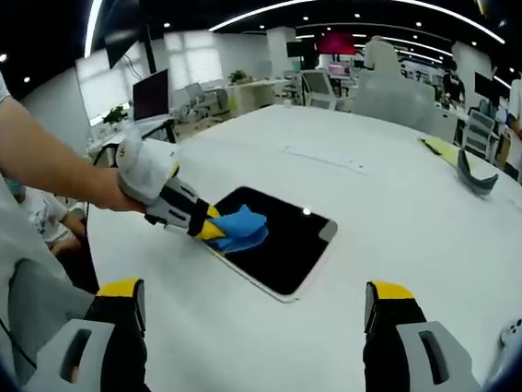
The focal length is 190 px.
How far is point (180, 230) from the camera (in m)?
0.259
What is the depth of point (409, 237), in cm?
23.8
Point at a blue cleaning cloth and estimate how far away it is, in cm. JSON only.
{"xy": [244, 228], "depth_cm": 29.2}
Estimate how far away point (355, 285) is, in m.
0.206
